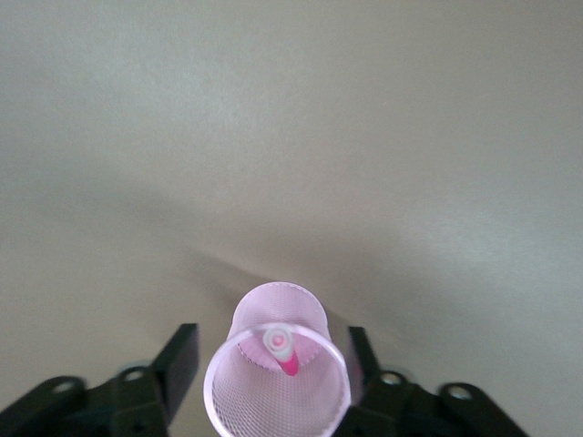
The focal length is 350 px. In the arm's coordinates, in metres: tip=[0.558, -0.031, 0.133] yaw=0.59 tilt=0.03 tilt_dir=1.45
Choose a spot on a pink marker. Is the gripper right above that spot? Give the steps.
Pink marker: pixel (283, 351)
Spot straight below the gripper: (275, 320)
Gap right in the picture: about 0.003 m
Gap up in the picture: about -0.031 m
Picture right, in the arm's axes = (cos(yaw), sin(yaw)) = (cos(0.59), sin(0.59)) = (0.831, 0.556)
Picture up, in the arm's axes = (-sin(yaw), cos(yaw)) = (-0.556, 0.831)
Move = gap right * picture right + gap up * picture up = 0.003 * (0.831, 0.556) + (-0.031) * (-0.556, 0.831) = (0.020, -0.024) m
New position = tip + move = (0.558, -0.031) + (0.020, -0.024) = (0.578, -0.055) m
Length of the move = sqrt(0.020^2 + (-0.024)^2) = 0.031 m
Lined up (within 0.02 m)? 0.031 >= 0.02, so no
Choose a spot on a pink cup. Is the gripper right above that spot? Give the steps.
Pink cup: pixel (273, 401)
Spot straight below the gripper: (275, 320)
Gap right in the picture: about -0.005 m
Gap up in the picture: about -0.077 m
Picture right, in the arm's axes = (cos(yaw), sin(yaw)) = (cos(0.59), sin(0.59)) = (0.831, 0.556)
Picture up, in the arm's axes = (-sin(yaw), cos(yaw)) = (-0.556, 0.831)
Move = gap right * picture right + gap up * picture up = -0.005 * (0.831, 0.556) + (-0.077) * (-0.556, 0.831) = (0.039, -0.067) m
New position = tip + move = (0.558, -0.031) + (0.039, -0.067) = (0.597, -0.098) m
Length of the move = sqrt(0.039^2 + (-0.067)^2) = 0.078 m
Lined up (within 0.02 m)? 0.078 >= 0.02, so no
